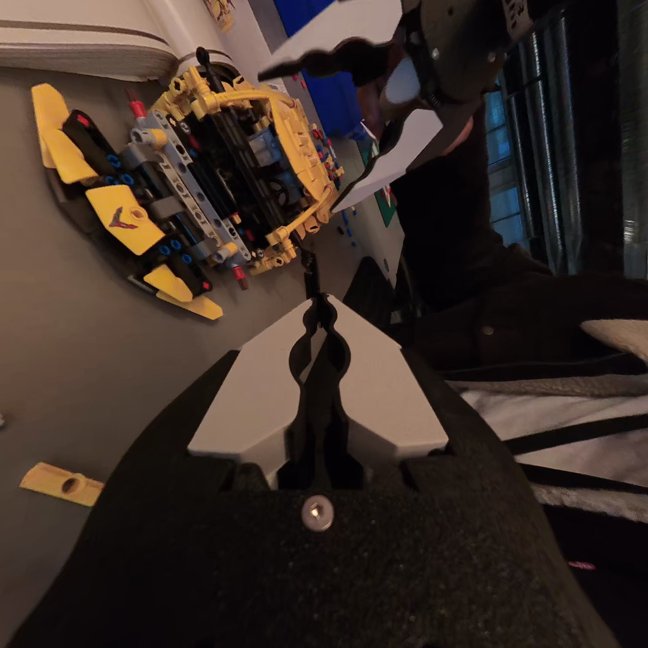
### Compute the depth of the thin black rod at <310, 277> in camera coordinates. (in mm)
144

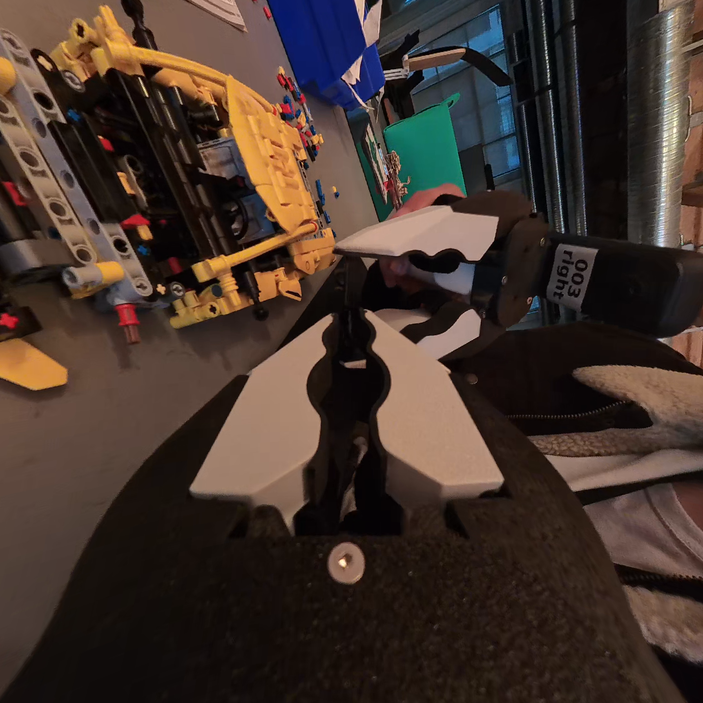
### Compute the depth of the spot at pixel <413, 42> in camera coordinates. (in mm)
2524

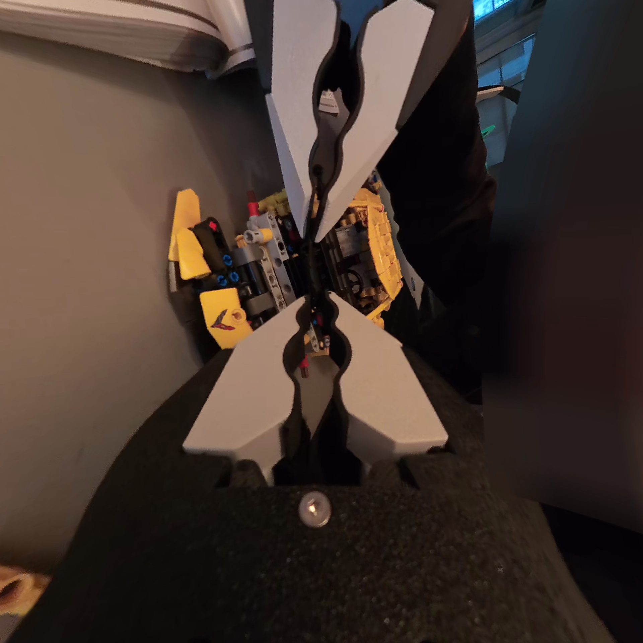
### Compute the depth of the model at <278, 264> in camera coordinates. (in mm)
143

